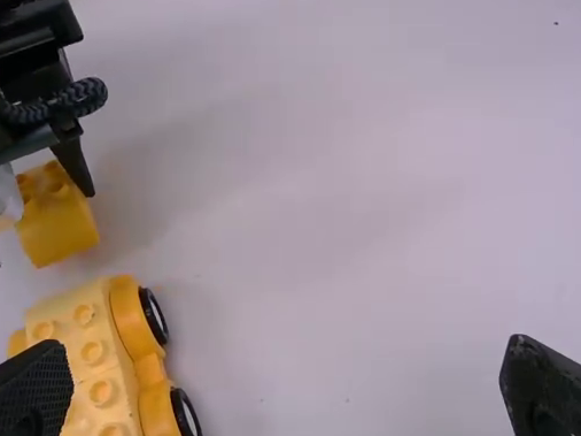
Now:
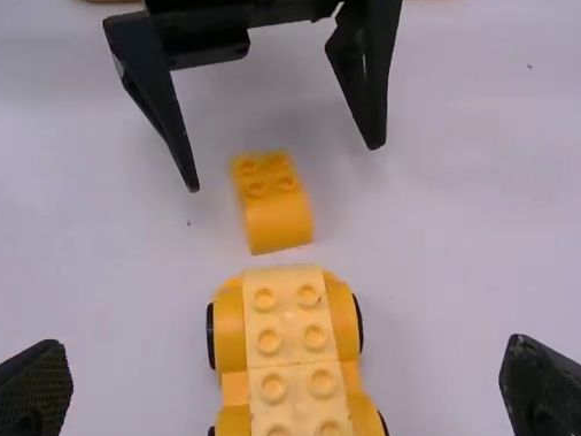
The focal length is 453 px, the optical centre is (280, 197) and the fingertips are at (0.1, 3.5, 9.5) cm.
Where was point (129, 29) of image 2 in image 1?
out of view
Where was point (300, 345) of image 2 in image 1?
[81, 364]
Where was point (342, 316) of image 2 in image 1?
[130, 317]
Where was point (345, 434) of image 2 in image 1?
[126, 433]
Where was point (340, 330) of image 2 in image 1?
[130, 331]
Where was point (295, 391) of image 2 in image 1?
[79, 408]
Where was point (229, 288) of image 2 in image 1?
[20, 329]
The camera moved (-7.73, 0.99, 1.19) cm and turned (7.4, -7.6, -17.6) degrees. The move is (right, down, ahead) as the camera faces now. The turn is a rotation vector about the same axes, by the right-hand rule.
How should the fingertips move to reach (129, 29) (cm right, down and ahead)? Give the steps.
Match in image 1: out of view, so can't triangulate
Estimated depth ≈ 18.2 cm
Right of the camera = (x − centre x) × depth / focal length = (129 − 280) × 18.2 / 453 = -6.1 cm
Down from the camera = (y − centre y) × depth / focal length = (29 − 197) × 18.2 / 453 = -6.7 cm
From the fingertips = (right, down, depth) − fingertips = (-6.1, -6.7, 18.2) − (0.1, 3.5, 9.5) = (-6.2, -10.2, 8.7) cm
Between the fingers? no
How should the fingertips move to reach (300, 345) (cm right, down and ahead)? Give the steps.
Match in image 1: (81, 364)
Lens distortion: small
With the camera's turn undone = (81, 364) rotated by (-7.4, 7.6, 17.6) degrees = (92, 362)
Disparity in x = 92 − 300 = -208 px
Pixels from centre = 92 − 280 = -188 px
Depth = (focal length × move right − pixels from centre × move ahead) / disparity = (453 × (-7.73) − (-188) × 1.19) / (-208) = (-3501.69 − (-223.72)) / (-208) = -3277.97 / (-208) = 15.8 cm
Right of the camera = (x − centre x) × depth / focal length = (300 − 280) × 15.8 / 453 = 0.7 cm
Down from the camera = (y − centre y) × depth / focal length = (345 − 197) × 15.8 / 453 = 5.2 cm
From the fingertips = (right, down, depth) − fingertips = (0.7, 5.2, 15.8) − (0.1, 3.5, 9.5) = (0.6, 1.7, 6.3) cm
Between the fingers? no
